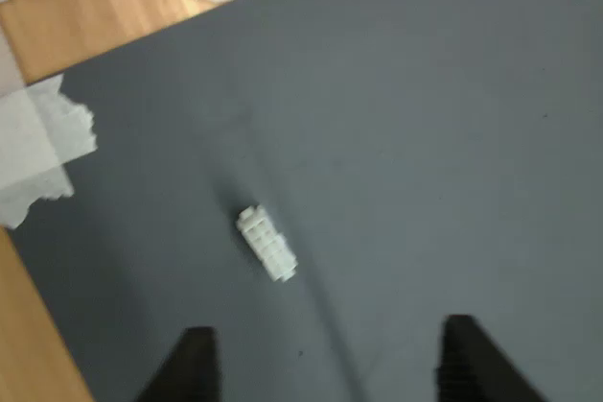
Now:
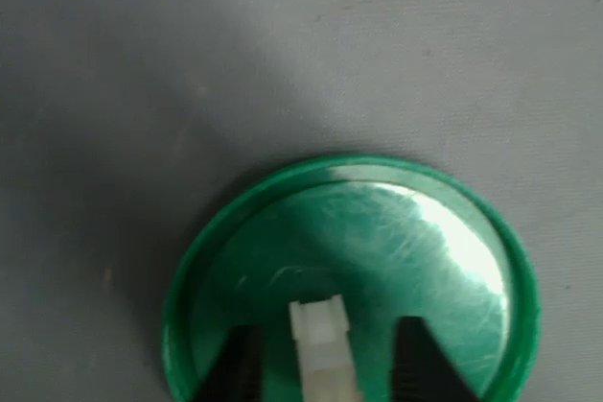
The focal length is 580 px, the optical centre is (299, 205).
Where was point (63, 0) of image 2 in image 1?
[576, 332]
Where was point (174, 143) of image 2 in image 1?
out of view
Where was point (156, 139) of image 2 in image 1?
out of view
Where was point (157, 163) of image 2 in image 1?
out of view
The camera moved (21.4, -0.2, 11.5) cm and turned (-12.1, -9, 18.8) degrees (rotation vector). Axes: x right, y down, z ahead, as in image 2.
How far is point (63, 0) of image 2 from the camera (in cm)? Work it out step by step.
In image 1: (576, 332)
Lens distortion: small
Corrected for the turn = (576, 332) rotated by (12.1, 9, -18.8) degrees = (703, 96)
Disparity in x = 703 - 63 = 640 px
Pixels from centre = 703 - 299 = 404 px
Depth = (focal length * move right - pixels from centre * move ahead) / disparity = (580 * 21.4 - 404 * 11.5) / 640 = (12412 - 4646) / 640 = 7766 / 640 = 12.1 cm
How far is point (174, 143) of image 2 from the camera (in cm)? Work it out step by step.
In image 1: out of view, so can't triangulate
Depth ≈ 13.4 cm
